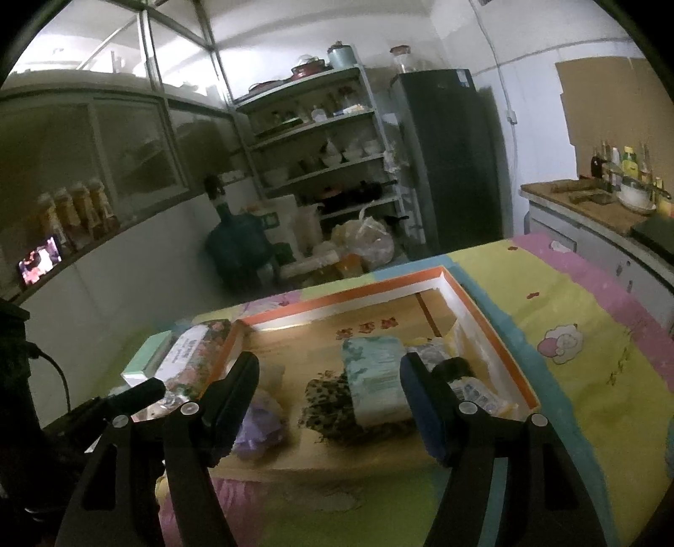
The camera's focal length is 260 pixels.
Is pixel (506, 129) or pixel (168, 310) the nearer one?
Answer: Pixel (168, 310) is nearer.
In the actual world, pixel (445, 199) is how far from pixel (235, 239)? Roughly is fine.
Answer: Roughly 5ft.
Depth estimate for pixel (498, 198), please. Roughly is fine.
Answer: Its depth is about 5ft.
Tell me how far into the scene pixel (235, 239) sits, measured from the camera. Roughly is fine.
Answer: It's about 3ft away.
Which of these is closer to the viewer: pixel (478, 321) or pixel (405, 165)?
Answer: Pixel (478, 321), I think.
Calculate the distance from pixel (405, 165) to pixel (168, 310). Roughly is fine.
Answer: Looks like 6ft.
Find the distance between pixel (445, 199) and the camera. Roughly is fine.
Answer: About 5ft.
